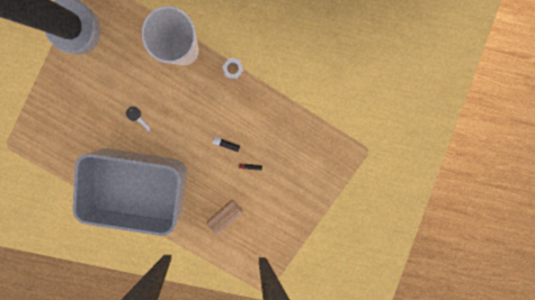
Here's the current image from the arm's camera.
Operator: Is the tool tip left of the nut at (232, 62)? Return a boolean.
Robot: True
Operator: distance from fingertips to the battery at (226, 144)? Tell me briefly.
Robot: About 29.2 cm.
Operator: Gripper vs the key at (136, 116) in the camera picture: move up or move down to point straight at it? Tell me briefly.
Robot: In the picture, up.
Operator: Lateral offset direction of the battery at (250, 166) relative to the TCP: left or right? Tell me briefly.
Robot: Right, that's it.
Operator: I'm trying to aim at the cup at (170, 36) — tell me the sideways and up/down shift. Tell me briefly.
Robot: I'd say 9.5 cm to the left and 22.8 cm up.
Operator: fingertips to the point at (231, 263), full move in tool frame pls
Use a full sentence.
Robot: It's 0.7 cm to the right, 20.9 cm down and 31.3 cm forward.
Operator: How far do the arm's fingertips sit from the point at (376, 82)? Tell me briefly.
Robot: Looks like 42.9 cm.
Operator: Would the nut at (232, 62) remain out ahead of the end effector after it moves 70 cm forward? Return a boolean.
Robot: False
